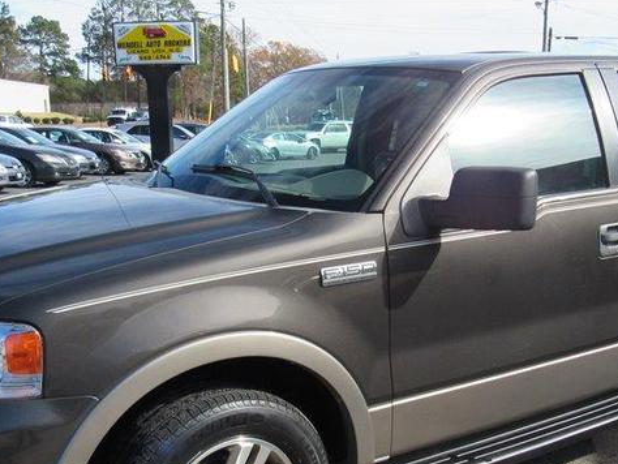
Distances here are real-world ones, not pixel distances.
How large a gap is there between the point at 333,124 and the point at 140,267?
1.25 m

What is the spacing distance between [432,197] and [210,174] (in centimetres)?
103

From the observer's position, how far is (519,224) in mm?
2951

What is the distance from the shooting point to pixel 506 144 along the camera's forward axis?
361 centimetres

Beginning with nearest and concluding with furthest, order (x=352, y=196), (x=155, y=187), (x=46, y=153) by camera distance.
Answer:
(x=352, y=196), (x=155, y=187), (x=46, y=153)

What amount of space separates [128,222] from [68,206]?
0.48 meters

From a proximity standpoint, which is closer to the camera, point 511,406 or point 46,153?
point 511,406

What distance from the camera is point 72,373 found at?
2.62 meters

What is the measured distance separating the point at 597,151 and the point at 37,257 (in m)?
2.31

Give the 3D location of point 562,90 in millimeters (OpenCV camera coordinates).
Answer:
(1064, -592, 3872)

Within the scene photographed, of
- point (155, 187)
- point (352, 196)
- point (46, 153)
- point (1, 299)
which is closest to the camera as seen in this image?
point (1, 299)

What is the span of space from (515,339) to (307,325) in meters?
0.96

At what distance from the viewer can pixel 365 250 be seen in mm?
3107

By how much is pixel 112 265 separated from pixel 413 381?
3.75ft

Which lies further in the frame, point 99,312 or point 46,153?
point 46,153

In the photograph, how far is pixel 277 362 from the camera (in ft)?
10.0

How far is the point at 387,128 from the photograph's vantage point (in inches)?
139

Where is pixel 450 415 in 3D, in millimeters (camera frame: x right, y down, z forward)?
(528, 683, 3370)

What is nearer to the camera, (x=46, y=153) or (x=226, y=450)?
(x=226, y=450)

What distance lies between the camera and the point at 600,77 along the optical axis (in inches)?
158

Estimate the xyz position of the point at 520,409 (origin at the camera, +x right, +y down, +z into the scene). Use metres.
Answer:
(0.84, 0.71, 3.57)

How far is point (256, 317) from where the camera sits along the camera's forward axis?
288cm

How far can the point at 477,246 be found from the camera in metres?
3.35
